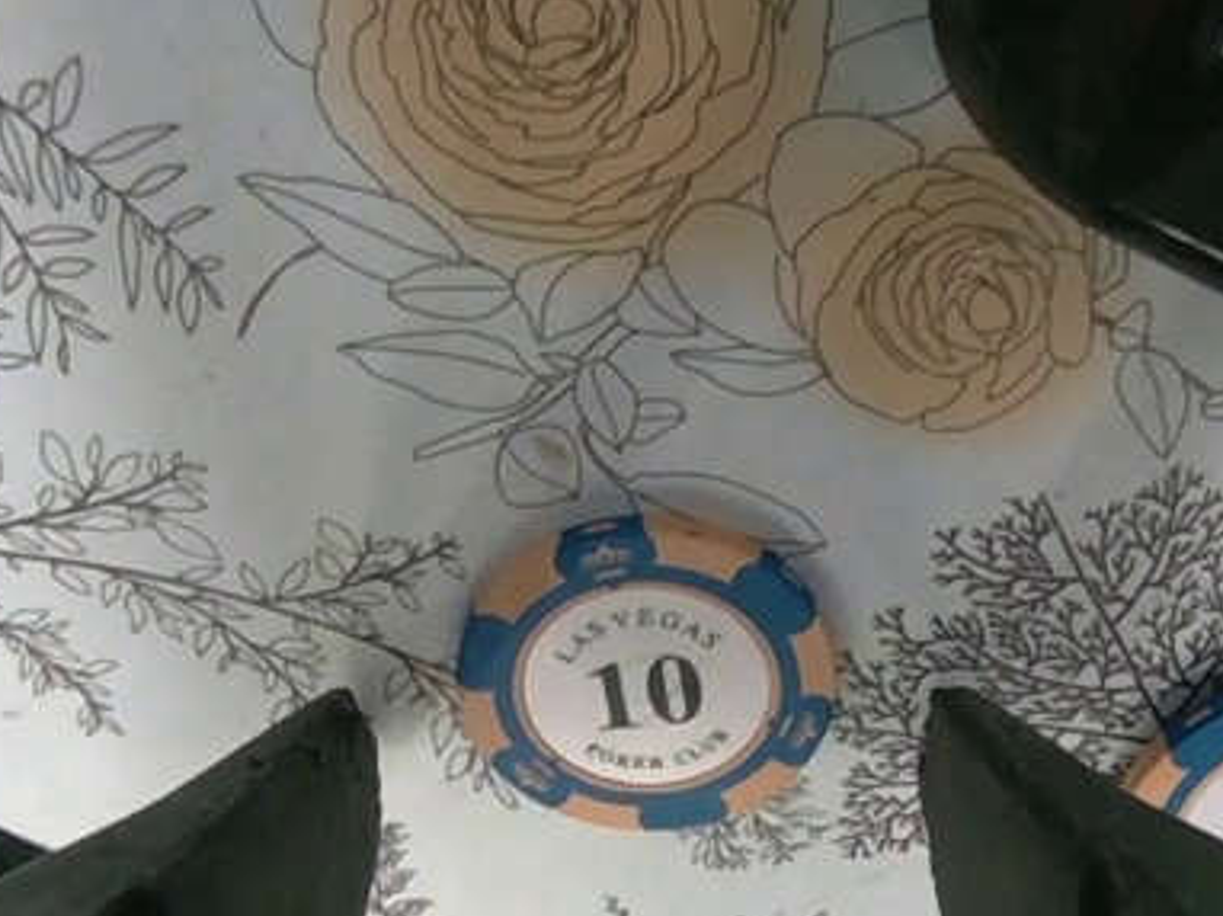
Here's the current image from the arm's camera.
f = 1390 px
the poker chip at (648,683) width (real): 3.9 centimeters.
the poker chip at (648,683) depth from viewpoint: 14.6 centimeters.
